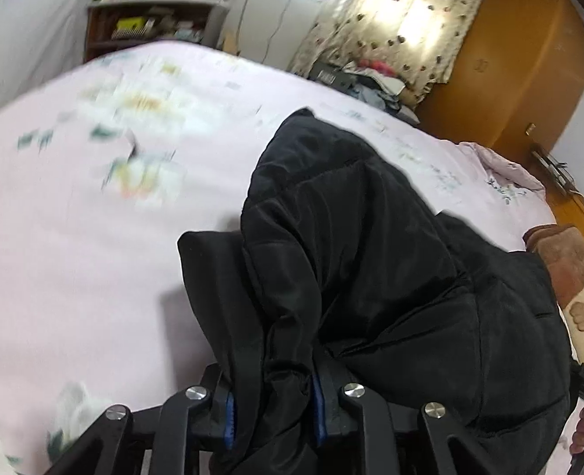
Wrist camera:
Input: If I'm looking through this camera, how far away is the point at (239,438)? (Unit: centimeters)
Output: about 6.3cm
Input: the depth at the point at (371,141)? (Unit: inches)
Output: about 21.5in
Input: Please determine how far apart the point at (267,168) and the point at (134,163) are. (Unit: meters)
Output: about 0.159m
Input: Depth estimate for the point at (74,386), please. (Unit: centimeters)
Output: about 8.7cm
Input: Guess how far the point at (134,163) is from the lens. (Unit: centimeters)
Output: about 20.7cm
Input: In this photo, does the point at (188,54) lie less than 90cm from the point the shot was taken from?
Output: yes
